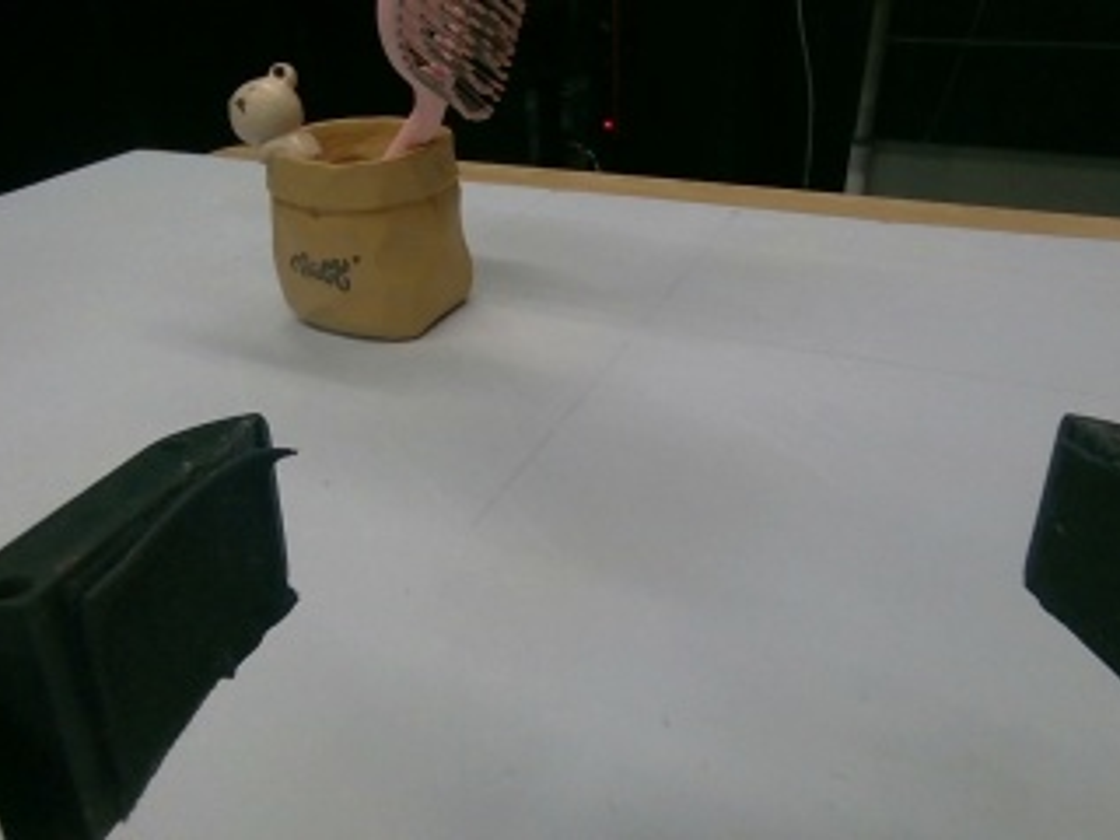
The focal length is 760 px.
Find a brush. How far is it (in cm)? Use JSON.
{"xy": [449, 40], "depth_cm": 27.0}
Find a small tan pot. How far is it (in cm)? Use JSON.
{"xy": [372, 260], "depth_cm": 30.4}
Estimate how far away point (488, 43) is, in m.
0.271
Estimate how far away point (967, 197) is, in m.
1.570
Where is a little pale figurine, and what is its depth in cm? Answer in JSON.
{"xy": [264, 99], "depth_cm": 28.9}
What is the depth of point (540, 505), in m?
0.234
